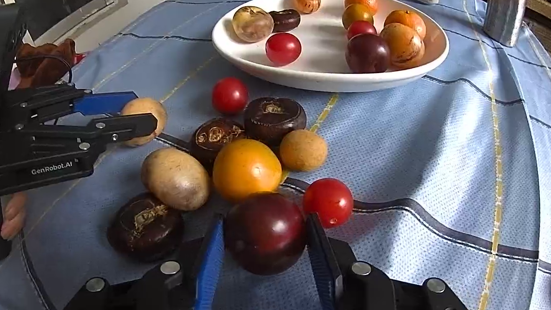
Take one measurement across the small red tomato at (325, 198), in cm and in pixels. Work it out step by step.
Actual size ~ 2.7 cm
Opposite edges: (309, 186), (349, 217)
Size in the image = sqrt((349 - 309)**2 + (217 - 186)**2) = 51 px
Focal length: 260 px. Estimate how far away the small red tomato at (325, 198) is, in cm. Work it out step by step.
Distance = focal length * actual size / size in the image = 260 * 2.7 / 51 = 13.8 cm
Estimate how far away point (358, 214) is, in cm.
13.7
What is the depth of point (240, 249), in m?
0.106
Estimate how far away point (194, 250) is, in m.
0.091
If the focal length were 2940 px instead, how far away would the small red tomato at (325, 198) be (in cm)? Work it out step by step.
Distance = focal length * actual size / size in the image = 2940 * 2.7 / 51 = 155.6 cm
